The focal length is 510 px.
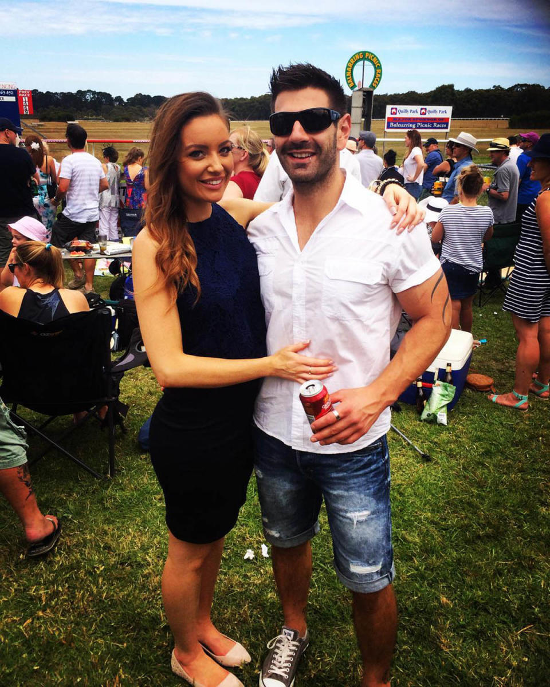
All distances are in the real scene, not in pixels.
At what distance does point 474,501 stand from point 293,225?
2495 millimetres

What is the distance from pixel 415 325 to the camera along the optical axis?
67.0 inches

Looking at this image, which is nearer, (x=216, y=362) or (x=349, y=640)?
(x=216, y=362)

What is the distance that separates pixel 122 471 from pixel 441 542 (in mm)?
2168

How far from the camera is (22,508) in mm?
2818

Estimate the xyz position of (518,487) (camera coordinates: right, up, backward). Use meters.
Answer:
(1.67, -0.99, -3.49)

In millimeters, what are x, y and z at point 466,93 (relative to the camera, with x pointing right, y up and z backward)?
(15421, 20124, -40969)

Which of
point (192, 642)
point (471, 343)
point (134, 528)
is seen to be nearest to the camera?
point (192, 642)

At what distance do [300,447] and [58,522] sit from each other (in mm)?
1979

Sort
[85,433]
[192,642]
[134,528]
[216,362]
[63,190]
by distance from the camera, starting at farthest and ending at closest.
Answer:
[63,190], [85,433], [134,528], [192,642], [216,362]

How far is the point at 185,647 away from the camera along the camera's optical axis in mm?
2109

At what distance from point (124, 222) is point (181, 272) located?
7.12 metres

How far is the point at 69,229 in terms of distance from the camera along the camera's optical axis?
7.54 meters

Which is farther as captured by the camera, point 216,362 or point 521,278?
point 521,278

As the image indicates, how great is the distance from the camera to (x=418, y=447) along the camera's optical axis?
394 cm

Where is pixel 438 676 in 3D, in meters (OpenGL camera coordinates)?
(0.71, -1.45, -2.21)

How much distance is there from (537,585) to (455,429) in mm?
1700

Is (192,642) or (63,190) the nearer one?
(192,642)

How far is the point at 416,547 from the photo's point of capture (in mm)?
2939

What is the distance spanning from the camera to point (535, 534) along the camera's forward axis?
3.06 m

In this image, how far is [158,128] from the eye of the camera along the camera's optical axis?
1.61 m

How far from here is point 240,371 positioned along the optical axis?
160cm

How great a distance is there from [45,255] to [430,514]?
308cm
